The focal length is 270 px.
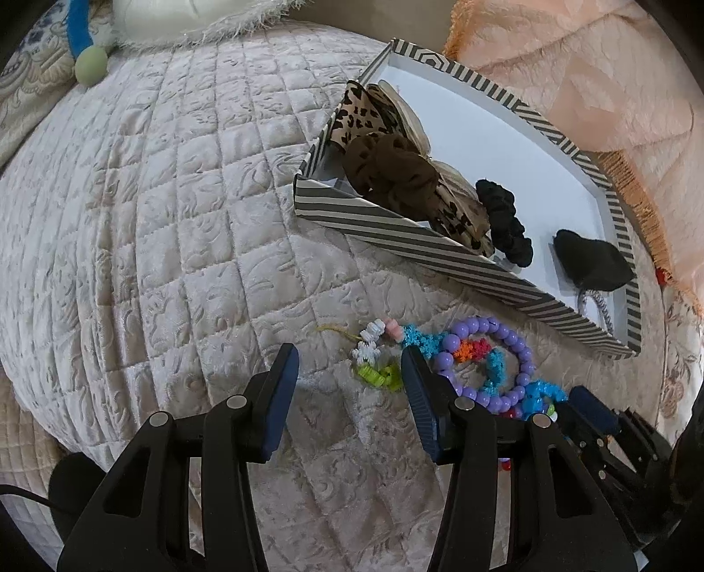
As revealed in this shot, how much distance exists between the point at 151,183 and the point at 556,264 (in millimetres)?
310

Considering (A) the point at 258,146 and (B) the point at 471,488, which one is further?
(A) the point at 258,146

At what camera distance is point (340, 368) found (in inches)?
4.94

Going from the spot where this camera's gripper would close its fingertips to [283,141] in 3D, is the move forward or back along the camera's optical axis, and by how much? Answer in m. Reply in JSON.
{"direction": "forward", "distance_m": 0.034}

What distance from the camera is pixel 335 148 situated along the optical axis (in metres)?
0.14

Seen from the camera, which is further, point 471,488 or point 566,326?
point 566,326

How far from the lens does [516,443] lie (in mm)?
60

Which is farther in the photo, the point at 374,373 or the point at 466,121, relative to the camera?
the point at 466,121

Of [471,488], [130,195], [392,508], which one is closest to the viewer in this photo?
[471,488]

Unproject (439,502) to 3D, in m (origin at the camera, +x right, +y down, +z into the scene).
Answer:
(0.051, 0.118, 0.110)

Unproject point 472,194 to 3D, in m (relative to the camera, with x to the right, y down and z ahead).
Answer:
(0.076, -0.058, 0.147)

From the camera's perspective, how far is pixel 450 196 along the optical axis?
0.14m

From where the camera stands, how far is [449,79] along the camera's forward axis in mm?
207

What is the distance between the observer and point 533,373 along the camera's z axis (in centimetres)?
14.1

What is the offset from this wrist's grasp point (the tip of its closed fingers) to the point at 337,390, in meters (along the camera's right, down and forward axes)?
(-0.005, 0.013, -0.009)

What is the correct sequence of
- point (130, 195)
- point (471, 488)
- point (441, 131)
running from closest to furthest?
point (471, 488) < point (130, 195) < point (441, 131)

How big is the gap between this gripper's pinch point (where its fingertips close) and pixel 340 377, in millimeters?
10

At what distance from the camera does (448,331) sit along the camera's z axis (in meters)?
0.14

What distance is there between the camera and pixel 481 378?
0.14 metres

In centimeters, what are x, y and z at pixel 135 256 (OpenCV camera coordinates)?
(-12.1, -1.8, 12.0)

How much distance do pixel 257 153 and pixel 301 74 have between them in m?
0.12

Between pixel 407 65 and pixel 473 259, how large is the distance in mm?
233

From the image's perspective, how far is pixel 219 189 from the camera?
0.470 ft

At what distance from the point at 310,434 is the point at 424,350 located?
0.07m

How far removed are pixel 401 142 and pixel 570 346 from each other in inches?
7.80

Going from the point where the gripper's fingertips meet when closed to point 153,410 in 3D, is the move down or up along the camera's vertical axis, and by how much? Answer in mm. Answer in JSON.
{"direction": "down", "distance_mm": 26}

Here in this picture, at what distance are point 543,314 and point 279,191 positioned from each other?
0.606 feet
